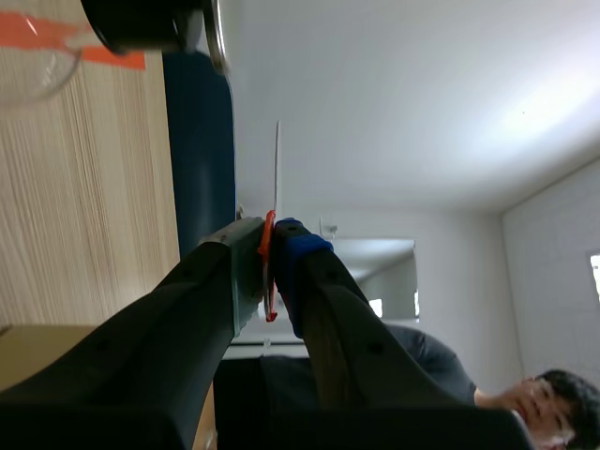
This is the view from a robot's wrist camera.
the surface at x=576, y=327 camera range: 2118 millimetres
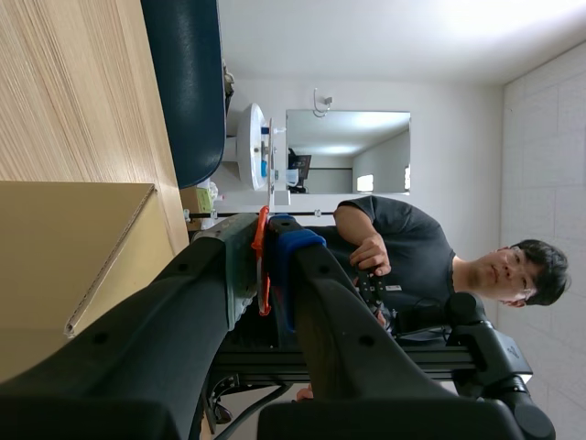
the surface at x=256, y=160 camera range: 2481 millimetres
